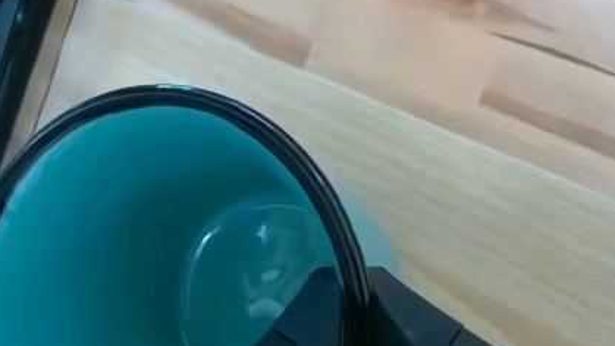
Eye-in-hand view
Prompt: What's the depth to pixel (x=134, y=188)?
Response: Around 0.148 m.

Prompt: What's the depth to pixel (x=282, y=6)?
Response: Around 0.387 m.

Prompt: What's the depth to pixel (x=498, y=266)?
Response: Around 0.172 m.

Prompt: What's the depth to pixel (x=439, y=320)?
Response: Around 0.077 m.

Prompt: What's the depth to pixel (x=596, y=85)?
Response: Around 0.290 m.

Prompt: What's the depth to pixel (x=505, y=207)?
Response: Around 0.172 m.

